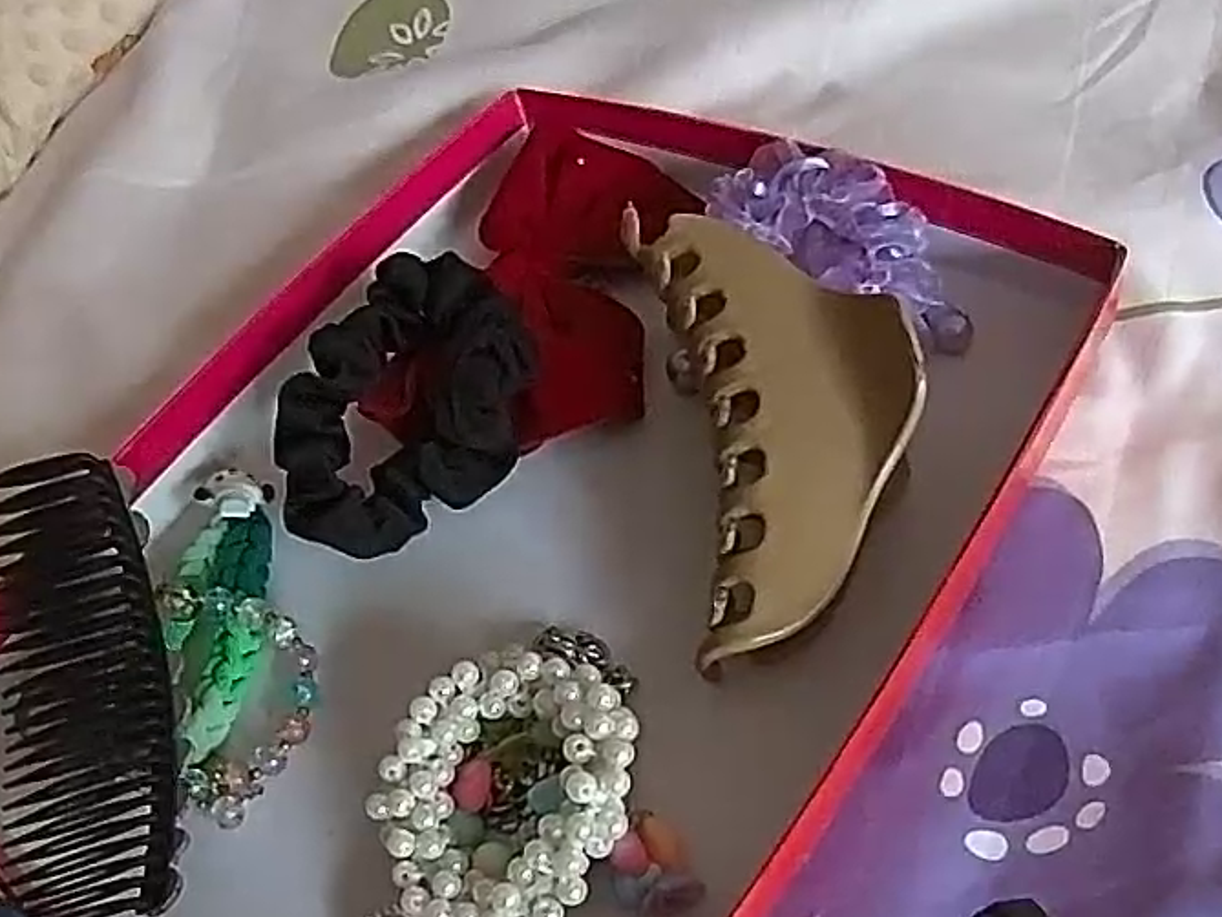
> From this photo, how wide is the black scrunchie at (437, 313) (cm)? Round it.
8cm
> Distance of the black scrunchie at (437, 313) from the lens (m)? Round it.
0.29m
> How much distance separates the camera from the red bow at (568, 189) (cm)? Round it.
33cm
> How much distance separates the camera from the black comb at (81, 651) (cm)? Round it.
27cm
